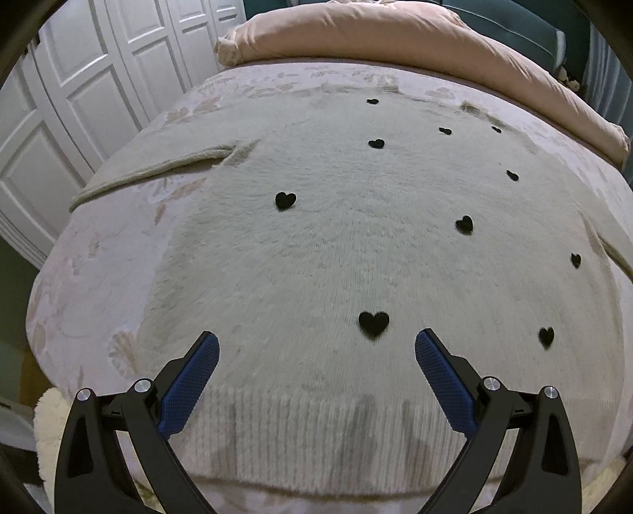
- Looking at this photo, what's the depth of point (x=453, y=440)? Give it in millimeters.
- 109 mm
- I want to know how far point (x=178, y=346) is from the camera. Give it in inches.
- 5.9 in
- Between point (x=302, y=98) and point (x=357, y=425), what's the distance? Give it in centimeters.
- 44.5 cm
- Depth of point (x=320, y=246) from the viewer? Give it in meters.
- 0.188 m
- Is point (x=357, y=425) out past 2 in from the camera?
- yes
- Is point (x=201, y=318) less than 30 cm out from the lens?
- yes
